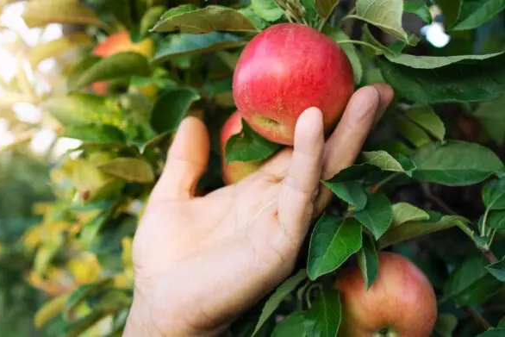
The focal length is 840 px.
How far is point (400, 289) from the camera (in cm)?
53.8
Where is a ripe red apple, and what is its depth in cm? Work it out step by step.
Location: (290, 79)
Edge pixels: (236, 105), (346, 54)
Apparent size = sqrt((346 - 236)**2 + (105 - 54)**2) = 121 px
Real size ~ 7.4 cm
Distance from the camera = focal length * real size / apparent size = 840 * 7.4 / 121 = 51.4 cm
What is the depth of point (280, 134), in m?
0.541
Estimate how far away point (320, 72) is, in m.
0.510
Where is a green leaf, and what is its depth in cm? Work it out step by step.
Location: (438, 59)
Edge pixels: (390, 61), (502, 54)
Apparent size = sqrt((502 - 390)**2 + (61 - 54)**2) = 112 px
Real size ~ 6.8 cm
Distance from the camera = focal length * real size / apparent size = 840 * 6.8 / 112 = 51.0 cm
